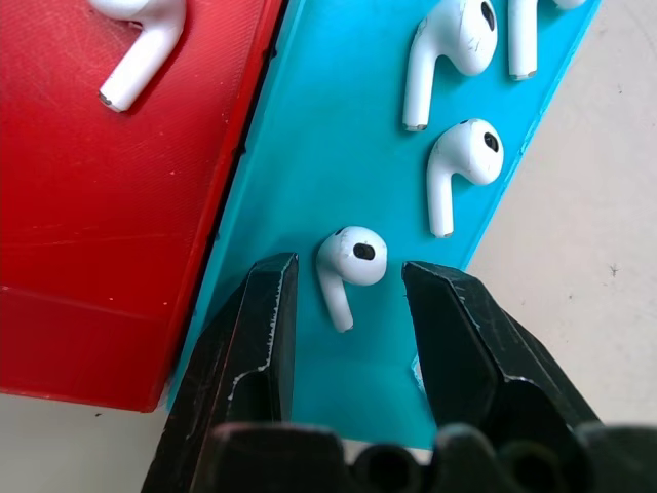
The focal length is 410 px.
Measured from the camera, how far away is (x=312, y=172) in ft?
0.31

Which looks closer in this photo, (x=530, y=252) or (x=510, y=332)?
(x=510, y=332)

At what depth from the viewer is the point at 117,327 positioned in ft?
0.29

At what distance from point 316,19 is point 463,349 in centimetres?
7.1

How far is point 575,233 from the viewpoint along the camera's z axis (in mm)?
124

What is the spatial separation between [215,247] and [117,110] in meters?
0.03

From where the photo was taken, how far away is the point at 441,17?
8.6 centimetres

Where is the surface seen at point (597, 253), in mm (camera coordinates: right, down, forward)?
(88, 3, 129)

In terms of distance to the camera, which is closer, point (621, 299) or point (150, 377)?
point (150, 377)

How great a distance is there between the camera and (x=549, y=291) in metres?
0.13

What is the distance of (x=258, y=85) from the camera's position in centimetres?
7.0

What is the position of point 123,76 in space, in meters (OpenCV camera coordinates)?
(-0.037, -0.032, 0.075)

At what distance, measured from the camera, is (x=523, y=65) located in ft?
0.31

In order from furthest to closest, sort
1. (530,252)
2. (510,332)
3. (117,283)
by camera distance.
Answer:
(530,252) → (117,283) → (510,332)

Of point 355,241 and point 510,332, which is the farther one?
point 355,241

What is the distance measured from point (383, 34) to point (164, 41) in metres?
0.05

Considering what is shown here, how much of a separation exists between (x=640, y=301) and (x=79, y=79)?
0.583 ft

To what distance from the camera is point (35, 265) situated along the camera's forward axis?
3.44 inches

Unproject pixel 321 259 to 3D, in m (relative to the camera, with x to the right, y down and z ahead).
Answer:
(0.000, 0.003, 0.098)

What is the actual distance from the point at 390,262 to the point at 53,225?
79 millimetres

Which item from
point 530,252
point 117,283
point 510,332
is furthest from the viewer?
point 530,252

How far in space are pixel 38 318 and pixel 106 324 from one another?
13 millimetres

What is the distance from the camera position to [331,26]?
3.35 inches
